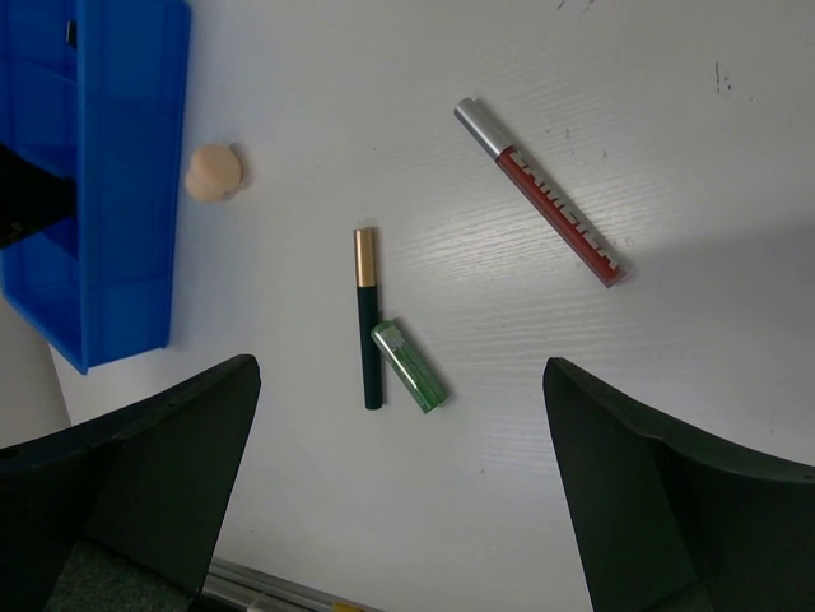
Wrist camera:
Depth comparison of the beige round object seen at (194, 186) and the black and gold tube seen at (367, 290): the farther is the beige round object.
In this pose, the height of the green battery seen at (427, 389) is 1.7 cm.
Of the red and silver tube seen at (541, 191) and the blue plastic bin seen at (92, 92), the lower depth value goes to the red and silver tube.
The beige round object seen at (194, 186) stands 3.2 cm high.
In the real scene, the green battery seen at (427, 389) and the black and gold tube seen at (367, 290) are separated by 7.9 cm, point to point.
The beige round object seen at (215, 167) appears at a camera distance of 39.4 cm.
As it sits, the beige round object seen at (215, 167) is 3.2 cm tall.
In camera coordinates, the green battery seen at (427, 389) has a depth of 33.0 cm.
